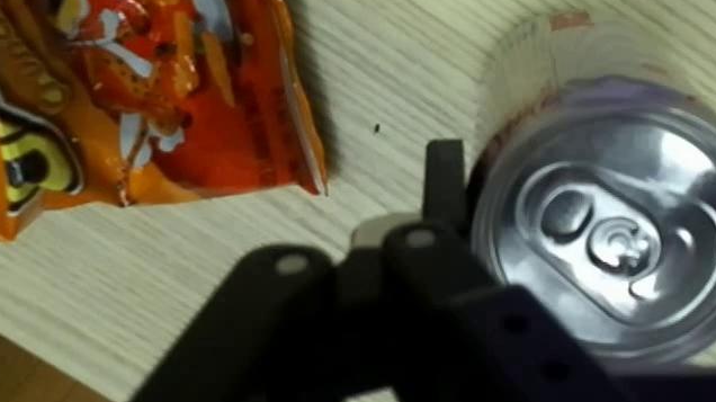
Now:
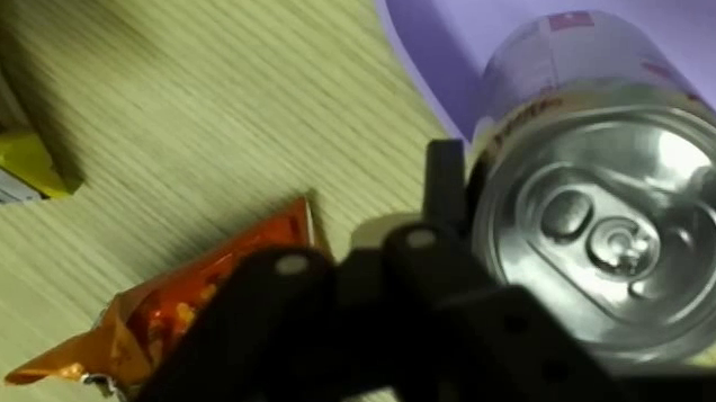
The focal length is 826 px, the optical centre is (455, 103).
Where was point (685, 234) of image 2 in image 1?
moved
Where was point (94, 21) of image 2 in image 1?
out of view
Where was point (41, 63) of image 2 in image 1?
out of view
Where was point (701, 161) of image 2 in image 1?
moved
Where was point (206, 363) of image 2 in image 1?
on the gripper
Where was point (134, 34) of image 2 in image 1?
out of view
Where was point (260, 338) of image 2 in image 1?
on the gripper
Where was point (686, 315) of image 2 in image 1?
moved
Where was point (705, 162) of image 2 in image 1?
moved
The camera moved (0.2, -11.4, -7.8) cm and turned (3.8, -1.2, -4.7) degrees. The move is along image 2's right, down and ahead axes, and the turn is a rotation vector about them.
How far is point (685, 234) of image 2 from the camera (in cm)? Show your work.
In image 1: it moved, so can't triangulate
Depth ≈ 15.2 cm
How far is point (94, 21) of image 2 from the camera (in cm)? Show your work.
In image 1: out of view, so can't triangulate
Depth ≈ 31.6 cm
